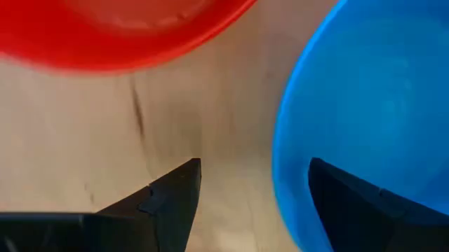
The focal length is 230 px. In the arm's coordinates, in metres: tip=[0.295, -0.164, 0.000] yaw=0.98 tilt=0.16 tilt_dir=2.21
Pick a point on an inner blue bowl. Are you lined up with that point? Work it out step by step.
Inner blue bowl: pixel (365, 105)
Where the gripper would land: (243, 156)
Offset right in the image ≈ 0.064 m
Offset up in the image ≈ 0.028 m
Image right, in the arm's axes = (cos(yaw), sin(yaw)) = (cos(0.98), sin(0.98)) = (0.557, 0.830)
Image up, in the arm's axes = (-sin(yaw), cos(yaw)) = (-0.830, 0.557)
Move = offset right * image right + offset up * image up = 0.064 * (0.557, 0.830) + 0.028 * (-0.830, 0.557) = (0.012, 0.069) m
Target = tip + move = (0.295, -0.164) + (0.012, 0.069) = (0.307, -0.095) m
Length of the move = sqrt(0.012^2 + 0.069^2) = 0.070 m
Lined up (within 0.02 m)? 0.070 >= 0.02, so no
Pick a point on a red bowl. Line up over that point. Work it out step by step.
Red bowl: pixel (122, 29)
Where the gripper would land: (243, 156)
Offset right in the image ≈ -0.058 m
Offset up in the image ≈ 0.065 m
Image right, in the arm's axes = (cos(yaw), sin(yaw)) = (cos(0.98), sin(0.98)) = (0.557, 0.830)
Image up, in the arm's axes = (-sin(yaw), cos(yaw)) = (-0.830, 0.557)
Move = offset right * image right + offset up * image up = -0.058 * (0.557, 0.830) + 0.065 * (-0.830, 0.557) = (-0.086, -0.012) m
Target = tip + move = (0.295, -0.164) + (-0.086, -0.012) = (0.209, -0.176) m
Length of the move = sqrt((-0.086)^2 + (-0.012)^2) = 0.087 m
Lined up to begin with (within 0.02 m)? 0.087 >= 0.02, so no
